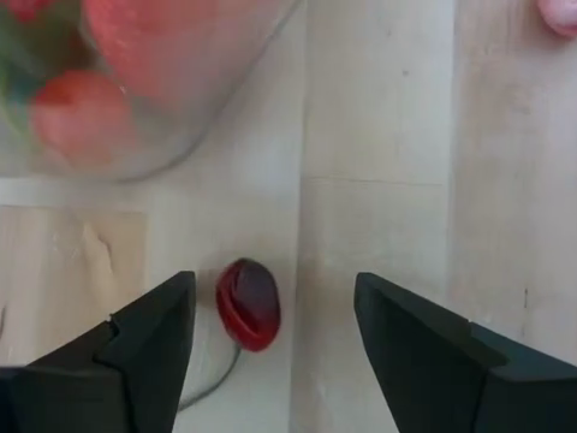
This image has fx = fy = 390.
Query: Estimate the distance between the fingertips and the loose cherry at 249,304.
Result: 0.6 inches
